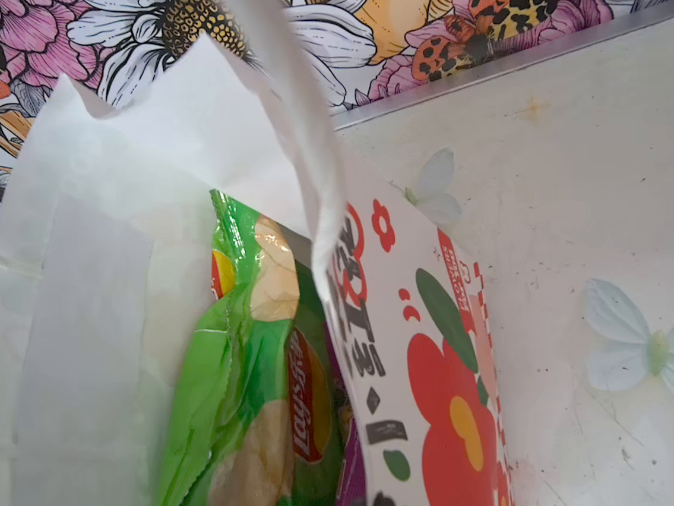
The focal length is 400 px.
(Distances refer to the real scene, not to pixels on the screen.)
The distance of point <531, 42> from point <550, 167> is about 0.167 m.
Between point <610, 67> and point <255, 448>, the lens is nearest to point <255, 448>.
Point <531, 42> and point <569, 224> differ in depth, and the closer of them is point <569, 224>.
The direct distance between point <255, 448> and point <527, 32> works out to 0.470 m.
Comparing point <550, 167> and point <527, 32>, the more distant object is point <527, 32>.
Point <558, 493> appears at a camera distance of 0.257 m.
